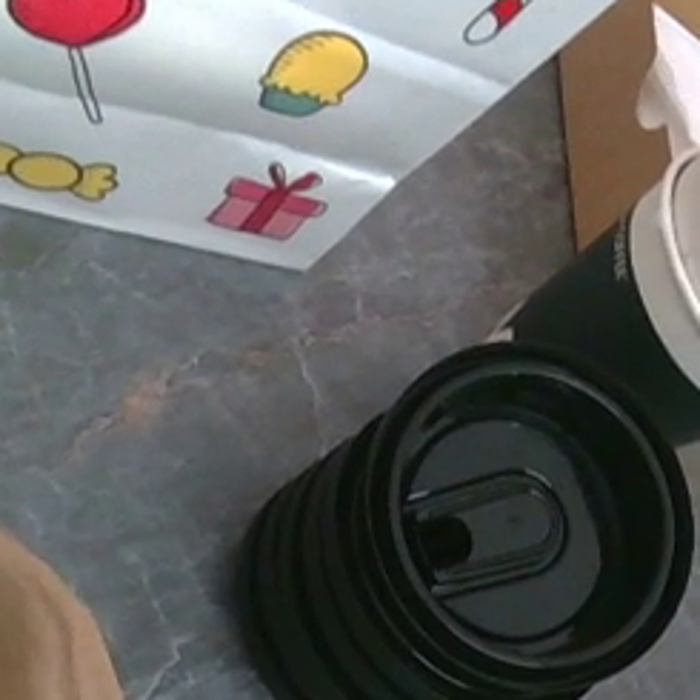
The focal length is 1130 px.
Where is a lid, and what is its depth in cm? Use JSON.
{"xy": [527, 501], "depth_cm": 30.1}
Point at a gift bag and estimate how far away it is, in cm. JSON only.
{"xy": [198, 38], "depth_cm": 26.6}
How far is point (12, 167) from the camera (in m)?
0.306
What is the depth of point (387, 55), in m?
0.280
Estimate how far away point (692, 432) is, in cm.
35.4
